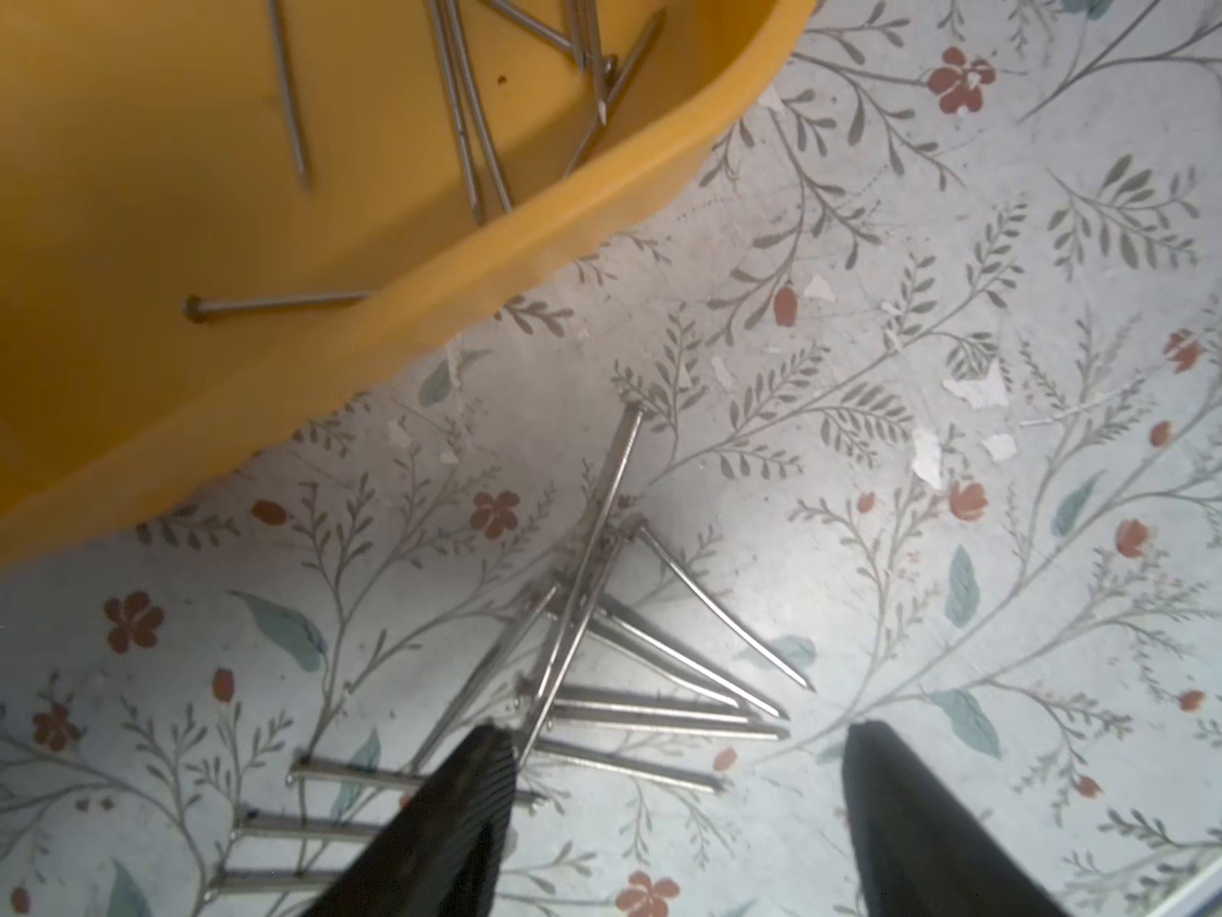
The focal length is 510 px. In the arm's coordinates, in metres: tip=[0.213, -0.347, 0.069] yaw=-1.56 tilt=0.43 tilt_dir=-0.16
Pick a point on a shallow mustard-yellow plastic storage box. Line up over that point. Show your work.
Shallow mustard-yellow plastic storage box: pixel (120, 192)
Going straight down, the gripper lands at: (657, 631)
Gap right in the image ≈ -0.137 m
Gap up in the image ≈ 0.112 m
Image right, in the arm's axes = (cos(yaw), sin(yaw)) = (cos(-1.56), sin(-1.56)) = (0.011, -1.000)
Image up, in the arm's axes = (-sin(yaw), cos(yaw)) = (1.000, 0.011)
Move = gap right × image right + gap up × image up = -0.137 × (0.011, -1.000) + 0.112 × (1.000, 0.011) = (0.110, 0.138) m
New position = tip + move = (0.213, -0.347) + (0.110, 0.138) = (0.323, -0.209) m
Length of the move = √(0.110² + 0.138²) = 0.176 m
Already lined up (within 0.02 m)? 0.176 ≥ 0.02, so no
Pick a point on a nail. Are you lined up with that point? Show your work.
Nail: pixel (650, 539)
Going straight down, the gripper lands at: (657, 631)
Gap right in the image ≈ -0.002 m
Gap up in the image ≈ 0.026 m
Image right, in the arm's axes = (cos(yaw), sin(yaw)) = (cos(-1.56), sin(-1.56)) = (0.011, -1.000)
Image up, in the arm's axes = (-sin(yaw), cos(yaw)) = (1.000, 0.011)
Move = gap right × image right + gap up × image up = -0.002 × (0.011, -1.000) + 0.026 × (1.000, 0.011) = (0.026, 0.002) m
New position = tip + move = (0.213, -0.347) + (0.026, 0.002) = (0.239, -0.345) m
Length of the move = √(0.026² + 0.002²) = 0.026 m
Lined up (within 0.02 m)? 0.026 ≥ 0.02, so no
